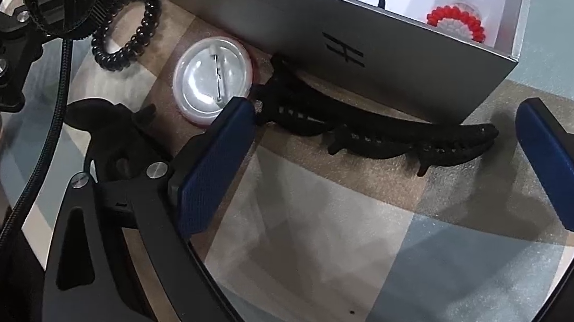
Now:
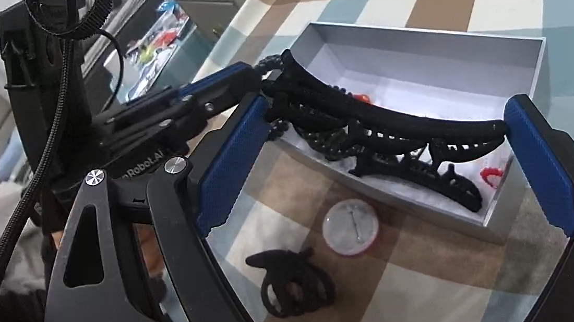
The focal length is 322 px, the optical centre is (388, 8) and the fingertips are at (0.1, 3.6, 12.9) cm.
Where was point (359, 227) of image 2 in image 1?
[223, 79]
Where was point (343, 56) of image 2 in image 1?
out of view
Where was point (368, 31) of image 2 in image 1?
out of view
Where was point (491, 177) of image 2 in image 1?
[447, 22]
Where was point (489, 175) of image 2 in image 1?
[444, 18]
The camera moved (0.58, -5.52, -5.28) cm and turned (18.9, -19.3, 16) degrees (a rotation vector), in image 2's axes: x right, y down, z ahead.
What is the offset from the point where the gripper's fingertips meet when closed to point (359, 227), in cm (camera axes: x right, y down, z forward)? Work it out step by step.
Same point in image 1: (223, 79)
Lens distortion: too large to triangulate
Depth ≈ 16.8 cm
Right of the camera ≈ -1.8 cm
Down from the camera ≈ 13.7 cm
From the fingertips = (right, down, depth) - fingertips = (-1.8, 13.7, 16.8) - (0.1, 3.6, 12.9) = (-1.9, 10.1, 3.9) cm
Between the fingers? no
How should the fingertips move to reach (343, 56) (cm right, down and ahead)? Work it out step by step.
Same point in image 1: out of view, so can't triangulate
Depth ≈ 26.5 cm
Right of the camera = (x - centre x) * depth / focal length = (343 - 388) * 26.5 / 322 = -3.7 cm
Down from the camera = (y - centre y) * depth / focal length = (56 - 8) * 26.5 / 322 = 4.0 cm
From the fingertips = (right, down, depth) - fingertips = (-3.7, 4.0, 26.5) - (0.1, 3.6, 12.9) = (-3.8, 0.4, 13.6) cm
Between the fingers? no
